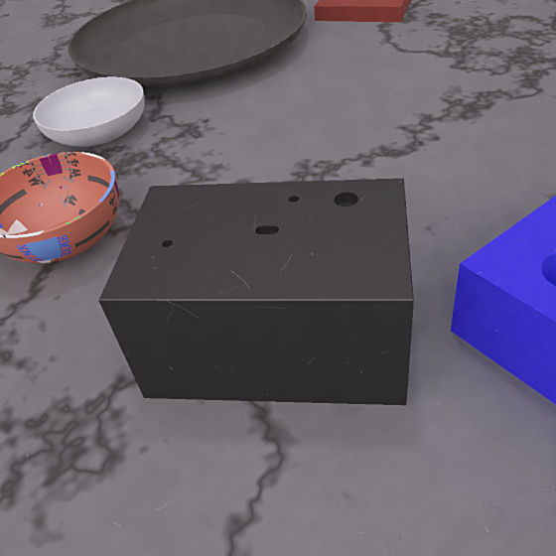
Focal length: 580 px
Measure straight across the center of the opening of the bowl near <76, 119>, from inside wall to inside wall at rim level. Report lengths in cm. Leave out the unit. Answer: 8.1
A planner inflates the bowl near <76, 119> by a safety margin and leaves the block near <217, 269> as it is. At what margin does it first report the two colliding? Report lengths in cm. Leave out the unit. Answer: 16.0
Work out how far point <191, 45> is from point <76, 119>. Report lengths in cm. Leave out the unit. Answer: 15.7
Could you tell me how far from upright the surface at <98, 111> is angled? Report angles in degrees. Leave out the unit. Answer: 89
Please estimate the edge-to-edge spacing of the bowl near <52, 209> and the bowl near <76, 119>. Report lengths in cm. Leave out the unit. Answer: 5.1
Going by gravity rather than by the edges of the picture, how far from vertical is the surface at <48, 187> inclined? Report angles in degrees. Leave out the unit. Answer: 28
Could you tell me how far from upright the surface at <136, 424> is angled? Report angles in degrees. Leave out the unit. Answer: 90
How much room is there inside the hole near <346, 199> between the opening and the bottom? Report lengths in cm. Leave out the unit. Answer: 0.5
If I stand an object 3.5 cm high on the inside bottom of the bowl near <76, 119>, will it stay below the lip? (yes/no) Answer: no
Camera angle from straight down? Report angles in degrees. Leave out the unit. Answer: 47
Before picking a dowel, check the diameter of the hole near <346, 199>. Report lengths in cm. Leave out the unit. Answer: 1.1
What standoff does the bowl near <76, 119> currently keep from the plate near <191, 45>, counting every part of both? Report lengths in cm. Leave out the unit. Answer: 0.6
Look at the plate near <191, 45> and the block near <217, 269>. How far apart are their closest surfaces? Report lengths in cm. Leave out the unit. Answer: 21.8
